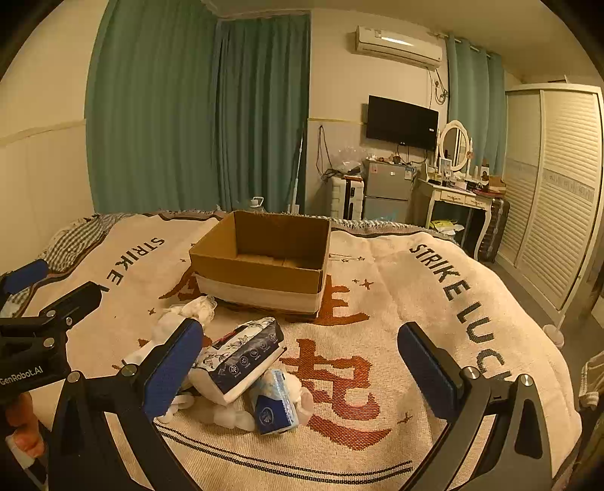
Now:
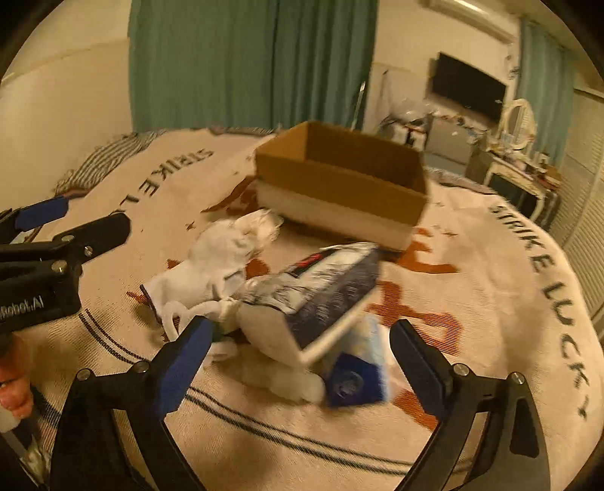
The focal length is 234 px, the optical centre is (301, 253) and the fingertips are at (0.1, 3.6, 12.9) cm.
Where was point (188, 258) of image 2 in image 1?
[152, 339]
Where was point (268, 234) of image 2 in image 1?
[207, 316]
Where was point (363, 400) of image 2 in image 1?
[277, 427]
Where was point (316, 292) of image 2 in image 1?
[227, 357]
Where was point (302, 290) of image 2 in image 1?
[219, 357]
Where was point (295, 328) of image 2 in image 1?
[218, 381]
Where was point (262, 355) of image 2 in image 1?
[210, 402]
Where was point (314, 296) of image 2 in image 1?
[226, 360]
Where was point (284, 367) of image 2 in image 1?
[223, 408]
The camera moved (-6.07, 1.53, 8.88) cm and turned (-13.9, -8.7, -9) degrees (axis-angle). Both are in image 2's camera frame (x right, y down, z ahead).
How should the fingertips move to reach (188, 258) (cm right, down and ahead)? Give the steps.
In image 1: (152, 339)
Lens distortion: too large to triangulate
Depth ≈ 22.4 cm
Right of the camera ≈ -11.8 cm
Down from the camera ≈ 0.6 cm
Offset = (right, down, depth) - fingertips = (-11.8, 0.6, 22.4) - (0.1, 3.6, 12.9) = (-11.9, -3.0, 9.5) cm
Between the fingers? no
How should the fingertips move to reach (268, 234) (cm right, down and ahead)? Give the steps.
In image 1: (207, 316)
Lens distortion: too large to triangulate
Depth ≈ 27.0 cm
Right of the camera = (x - centre x) * depth / focal length = (268 - 301) * 27.0 / 234 = -3.8 cm
Down from the camera = (y - centre y) * depth / focal length = (234 - 253) * 27.0 / 234 = -2.2 cm
Offset = (right, down, depth) - fingertips = (-3.8, -2.2, 27.0) - (0.1, 3.6, 12.9) = (-3.9, -5.8, 14.1) cm
Between the fingers? no
